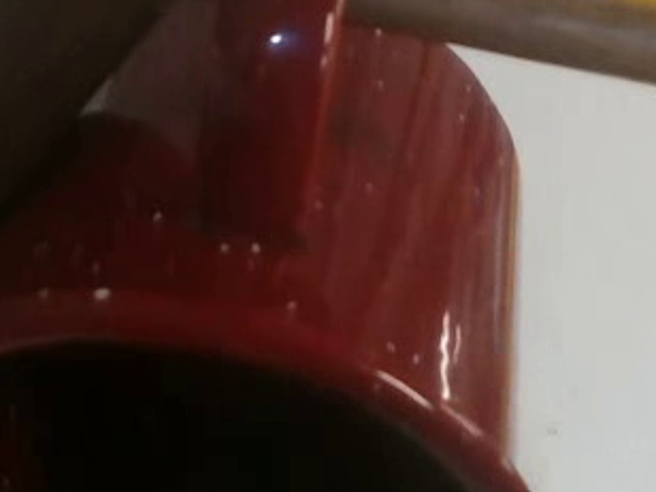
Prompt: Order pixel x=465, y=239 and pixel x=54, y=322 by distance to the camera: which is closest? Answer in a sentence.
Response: Between pixel x=54, y=322 and pixel x=465, y=239, the nearer to the camera turns out to be pixel x=54, y=322.

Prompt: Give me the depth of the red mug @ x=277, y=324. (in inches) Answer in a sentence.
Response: Judging by eye, the red mug @ x=277, y=324 is 5.9 inches from the camera.

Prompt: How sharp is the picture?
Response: Soft and somewhat blurry.

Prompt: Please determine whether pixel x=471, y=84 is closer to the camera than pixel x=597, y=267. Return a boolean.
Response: True

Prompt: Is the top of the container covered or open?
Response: It is open, with a dark interior showing past the rim.

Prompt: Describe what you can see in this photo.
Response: A glossy dark red mug fills most of the view, with its rim and dark inside at the bottom and what looks like its handle near the top. A plain whitish surface is on the right. Dark, out-of-focus shapes cross the upper left and upper right corners.

